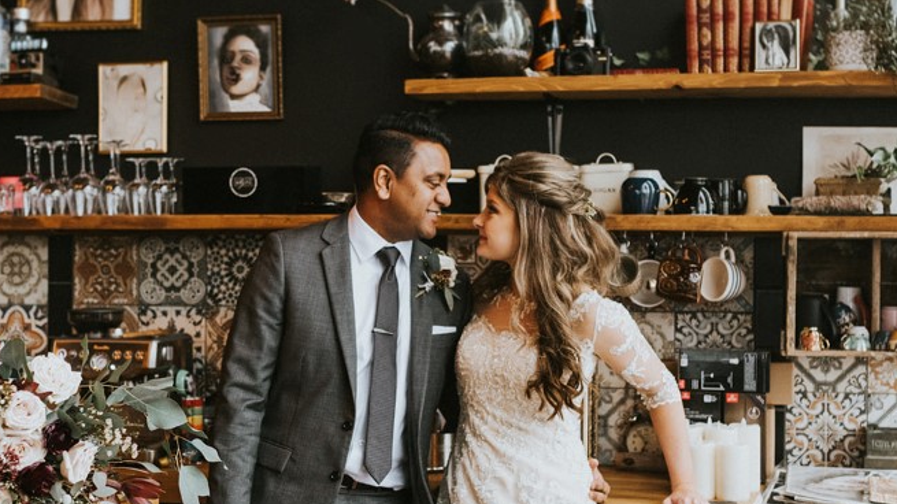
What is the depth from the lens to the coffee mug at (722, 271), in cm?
403.5
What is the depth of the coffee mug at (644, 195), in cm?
397.1
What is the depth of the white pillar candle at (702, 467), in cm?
349.2
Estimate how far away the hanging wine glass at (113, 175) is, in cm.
429.7
